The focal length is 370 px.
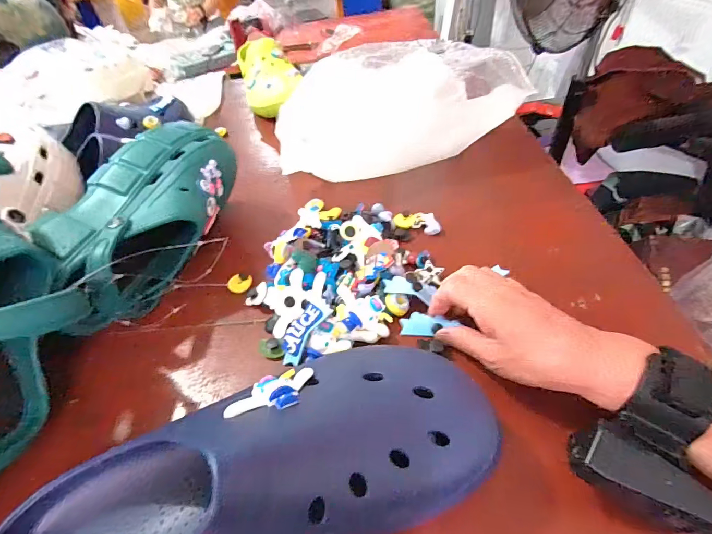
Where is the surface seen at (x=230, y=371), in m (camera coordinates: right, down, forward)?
(-0.111, 0.093, 0.330)

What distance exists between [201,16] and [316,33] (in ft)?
2.534

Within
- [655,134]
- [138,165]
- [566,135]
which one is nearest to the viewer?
[138,165]

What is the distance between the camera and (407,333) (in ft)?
1.076

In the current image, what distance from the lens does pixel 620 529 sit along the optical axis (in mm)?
220

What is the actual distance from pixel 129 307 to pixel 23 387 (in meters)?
0.106

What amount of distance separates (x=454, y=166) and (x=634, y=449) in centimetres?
37.7

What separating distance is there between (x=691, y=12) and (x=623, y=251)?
131.4 centimetres

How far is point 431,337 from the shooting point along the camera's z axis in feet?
1.051

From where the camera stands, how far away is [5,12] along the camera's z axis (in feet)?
3.385

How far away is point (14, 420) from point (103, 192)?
202mm

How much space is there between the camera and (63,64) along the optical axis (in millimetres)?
691

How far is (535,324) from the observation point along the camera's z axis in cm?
25.0

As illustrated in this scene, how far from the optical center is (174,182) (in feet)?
1.212

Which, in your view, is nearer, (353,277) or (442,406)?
(442,406)

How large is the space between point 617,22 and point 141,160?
1731 mm

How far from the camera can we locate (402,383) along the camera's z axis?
23.9cm

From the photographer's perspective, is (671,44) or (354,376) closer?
(354,376)

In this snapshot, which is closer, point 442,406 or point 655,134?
point 442,406

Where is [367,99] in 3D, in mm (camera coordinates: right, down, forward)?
(16, -219, 486)

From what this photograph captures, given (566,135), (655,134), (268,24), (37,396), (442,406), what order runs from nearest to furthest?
(442,406) → (37,396) → (655,134) → (566,135) → (268,24)

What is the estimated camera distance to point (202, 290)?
0.396 metres

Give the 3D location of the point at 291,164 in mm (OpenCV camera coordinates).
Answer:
(-86, -136, 491)
